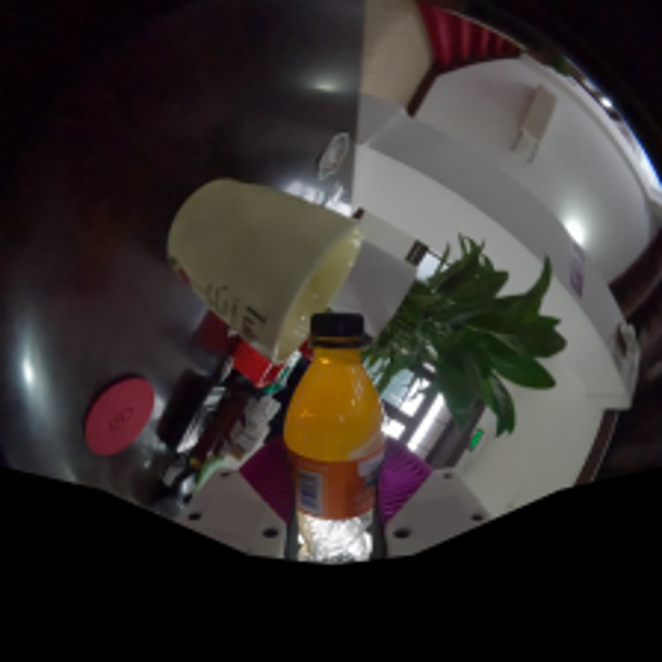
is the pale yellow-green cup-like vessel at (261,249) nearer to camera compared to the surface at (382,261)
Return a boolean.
true
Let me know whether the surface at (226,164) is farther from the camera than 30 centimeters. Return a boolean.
false
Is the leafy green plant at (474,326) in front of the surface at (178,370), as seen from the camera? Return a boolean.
false
